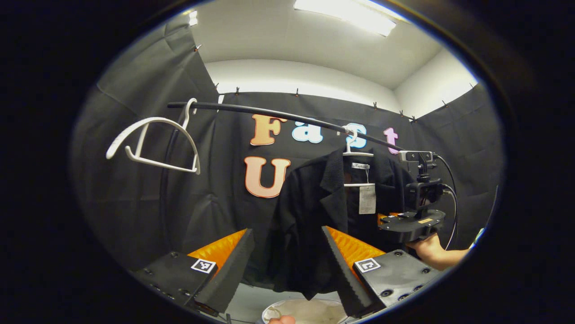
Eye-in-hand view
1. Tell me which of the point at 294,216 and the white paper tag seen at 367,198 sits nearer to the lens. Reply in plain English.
The white paper tag seen at 367,198 is closer to the camera.
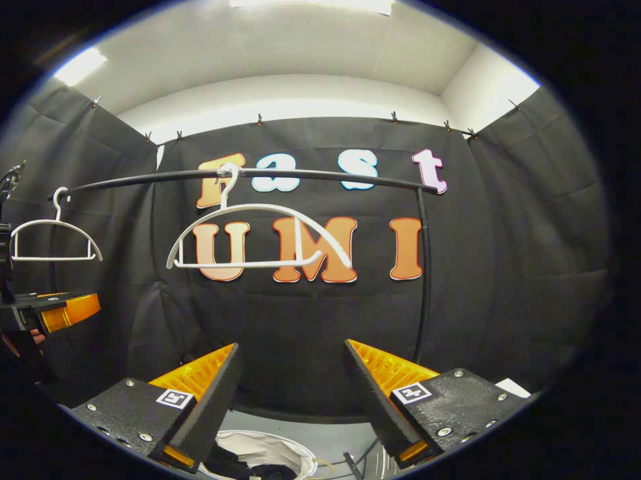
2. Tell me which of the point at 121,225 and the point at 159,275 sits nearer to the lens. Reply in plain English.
The point at 121,225 is closer to the camera.
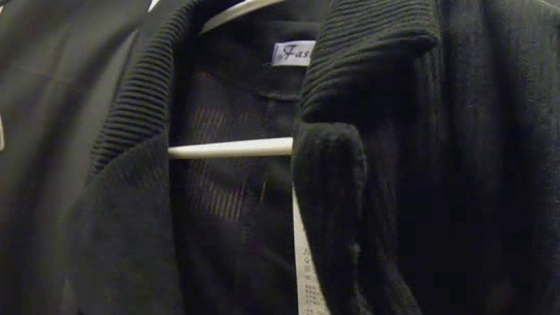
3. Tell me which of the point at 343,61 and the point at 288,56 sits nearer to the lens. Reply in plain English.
The point at 343,61 is closer to the camera.
